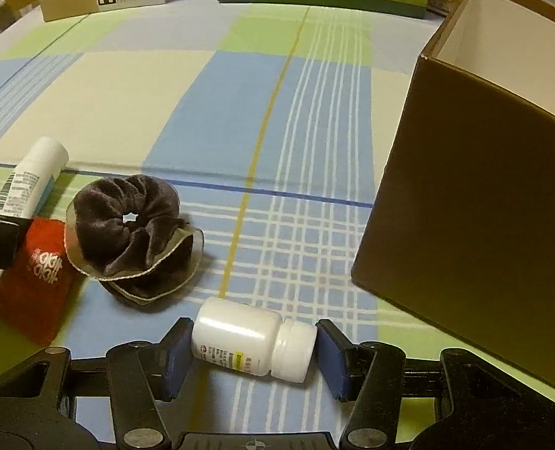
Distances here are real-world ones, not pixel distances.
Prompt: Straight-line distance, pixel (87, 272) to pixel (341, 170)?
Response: 16.1 centimeters.

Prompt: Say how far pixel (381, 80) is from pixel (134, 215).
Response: 25.1 centimeters.

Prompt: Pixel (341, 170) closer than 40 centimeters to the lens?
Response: Yes.

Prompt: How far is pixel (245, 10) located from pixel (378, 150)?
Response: 27.8 centimeters.

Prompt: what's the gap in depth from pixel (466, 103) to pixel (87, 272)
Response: 5.2 centimeters.

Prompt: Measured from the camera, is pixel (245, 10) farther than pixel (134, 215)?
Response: Yes.

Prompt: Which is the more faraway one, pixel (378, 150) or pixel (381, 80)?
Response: Pixel (381, 80).

